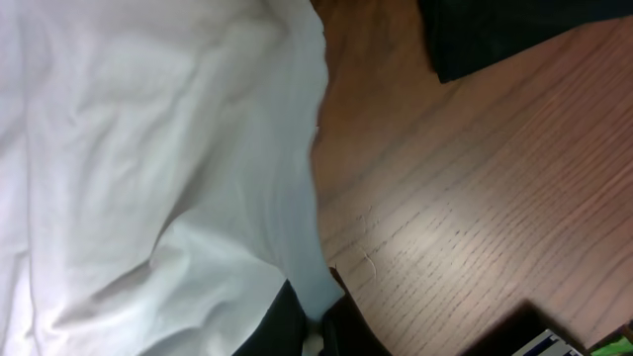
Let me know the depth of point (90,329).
26.7 centimetres
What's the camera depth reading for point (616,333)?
24.5 centimetres
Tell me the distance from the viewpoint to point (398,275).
24.6 centimetres
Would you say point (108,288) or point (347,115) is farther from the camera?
Point (108,288)
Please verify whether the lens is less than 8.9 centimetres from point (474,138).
Nope
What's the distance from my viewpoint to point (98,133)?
22.7 centimetres
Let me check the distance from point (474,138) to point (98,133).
26.0 centimetres
